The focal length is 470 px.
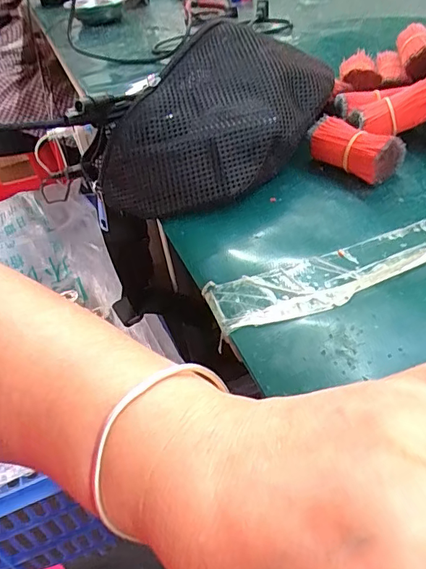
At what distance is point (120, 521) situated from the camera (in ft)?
0.549

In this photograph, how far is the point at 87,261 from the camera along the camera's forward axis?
2.631 feet

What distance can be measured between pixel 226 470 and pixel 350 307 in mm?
155

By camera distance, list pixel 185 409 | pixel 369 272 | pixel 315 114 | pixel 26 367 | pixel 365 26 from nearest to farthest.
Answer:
1. pixel 185 409
2. pixel 26 367
3. pixel 369 272
4. pixel 315 114
5. pixel 365 26

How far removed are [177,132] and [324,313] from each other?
0.180 m

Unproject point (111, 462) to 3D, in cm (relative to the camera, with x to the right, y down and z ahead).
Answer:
(-3.6, 6.3, 16.5)

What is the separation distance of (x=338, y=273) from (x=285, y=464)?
18.2 cm

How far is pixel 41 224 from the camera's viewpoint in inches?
34.32

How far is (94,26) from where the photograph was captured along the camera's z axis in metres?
0.827

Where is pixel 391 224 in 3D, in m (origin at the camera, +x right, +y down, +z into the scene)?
(0.128, -0.043, 0.336)

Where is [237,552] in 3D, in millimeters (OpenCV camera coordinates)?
(7, 74, 130)

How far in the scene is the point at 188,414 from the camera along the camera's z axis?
17.1 cm

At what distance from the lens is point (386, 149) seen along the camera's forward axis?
352mm

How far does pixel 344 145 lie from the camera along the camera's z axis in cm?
37.0

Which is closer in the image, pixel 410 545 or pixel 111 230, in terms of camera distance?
pixel 410 545

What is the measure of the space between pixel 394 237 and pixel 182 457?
0.230 meters

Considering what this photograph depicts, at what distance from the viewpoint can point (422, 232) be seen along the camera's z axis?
1.054 ft

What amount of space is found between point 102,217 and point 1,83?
0.818 metres

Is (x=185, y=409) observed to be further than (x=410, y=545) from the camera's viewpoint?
Yes

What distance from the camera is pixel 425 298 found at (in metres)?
0.274

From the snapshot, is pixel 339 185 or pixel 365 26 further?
pixel 365 26

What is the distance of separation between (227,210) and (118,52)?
0.506m

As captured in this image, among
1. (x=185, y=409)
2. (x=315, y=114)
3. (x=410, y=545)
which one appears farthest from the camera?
(x=315, y=114)
